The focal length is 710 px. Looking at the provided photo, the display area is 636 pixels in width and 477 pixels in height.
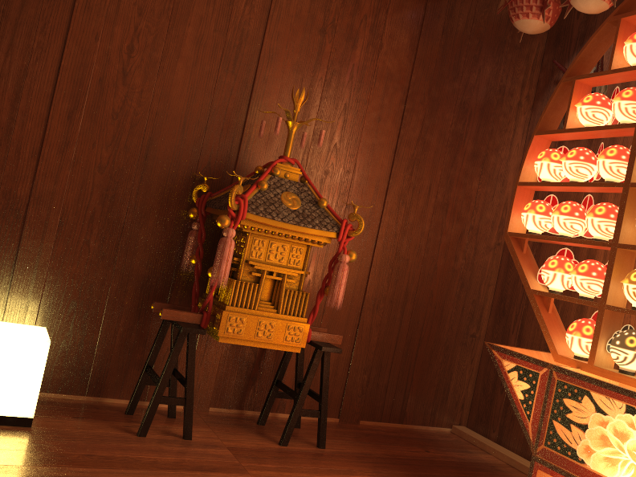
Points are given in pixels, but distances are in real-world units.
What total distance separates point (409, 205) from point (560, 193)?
0.80 metres

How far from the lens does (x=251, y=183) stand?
303 centimetres

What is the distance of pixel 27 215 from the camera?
117 inches

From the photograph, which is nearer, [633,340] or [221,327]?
[633,340]

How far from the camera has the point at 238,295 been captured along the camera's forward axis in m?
2.87

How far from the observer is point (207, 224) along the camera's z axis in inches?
129

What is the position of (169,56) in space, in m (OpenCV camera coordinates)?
(-0.65, -0.80, 3.17)

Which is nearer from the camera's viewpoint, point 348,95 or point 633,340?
point 633,340

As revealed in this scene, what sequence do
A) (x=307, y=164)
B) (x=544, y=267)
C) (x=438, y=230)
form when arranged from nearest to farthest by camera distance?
1. (x=544, y=267)
2. (x=307, y=164)
3. (x=438, y=230)

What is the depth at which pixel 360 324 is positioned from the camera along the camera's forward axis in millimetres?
3635

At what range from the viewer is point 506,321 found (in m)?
3.83

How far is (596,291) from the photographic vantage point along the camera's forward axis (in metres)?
2.55

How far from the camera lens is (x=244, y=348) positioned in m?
3.40

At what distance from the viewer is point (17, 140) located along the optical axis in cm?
295

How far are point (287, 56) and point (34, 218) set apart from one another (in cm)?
133

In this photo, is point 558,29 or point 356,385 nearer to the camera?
point 356,385

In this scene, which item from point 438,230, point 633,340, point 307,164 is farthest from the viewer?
point 438,230

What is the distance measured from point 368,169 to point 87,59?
140cm

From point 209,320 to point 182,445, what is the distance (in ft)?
1.60

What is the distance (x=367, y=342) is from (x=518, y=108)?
157 centimetres

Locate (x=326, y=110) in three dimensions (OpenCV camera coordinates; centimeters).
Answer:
(4, -63, 348)

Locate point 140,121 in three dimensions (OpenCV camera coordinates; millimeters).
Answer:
(-768, -507, 3136)

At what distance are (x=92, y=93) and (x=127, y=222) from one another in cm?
56
